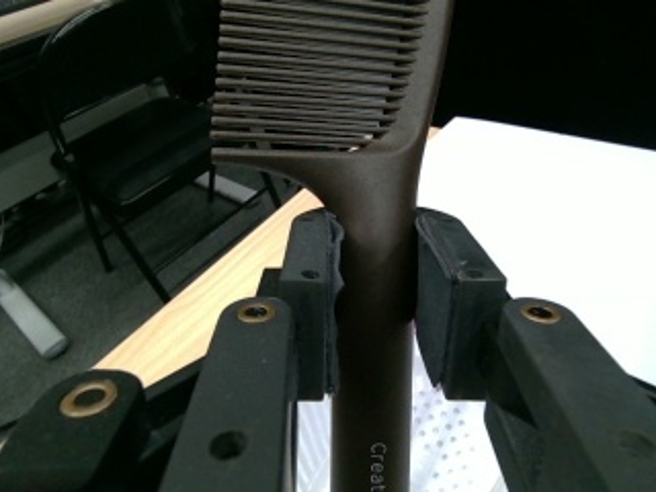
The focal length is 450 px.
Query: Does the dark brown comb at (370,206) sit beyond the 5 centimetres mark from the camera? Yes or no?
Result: yes
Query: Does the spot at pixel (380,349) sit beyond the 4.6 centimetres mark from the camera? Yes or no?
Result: yes
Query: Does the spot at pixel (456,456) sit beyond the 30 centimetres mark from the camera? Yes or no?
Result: no
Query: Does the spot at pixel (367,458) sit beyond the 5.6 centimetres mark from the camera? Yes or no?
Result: yes
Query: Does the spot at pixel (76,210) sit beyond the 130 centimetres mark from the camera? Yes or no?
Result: yes
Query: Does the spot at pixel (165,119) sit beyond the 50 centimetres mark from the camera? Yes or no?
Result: yes
